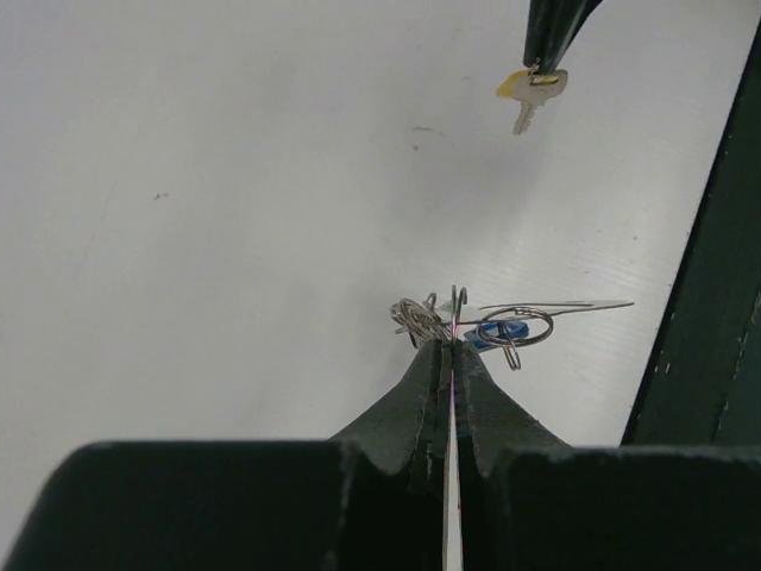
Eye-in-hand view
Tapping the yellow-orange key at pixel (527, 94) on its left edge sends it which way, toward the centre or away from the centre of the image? away from the centre
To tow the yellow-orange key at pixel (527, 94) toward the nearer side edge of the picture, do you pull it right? yes
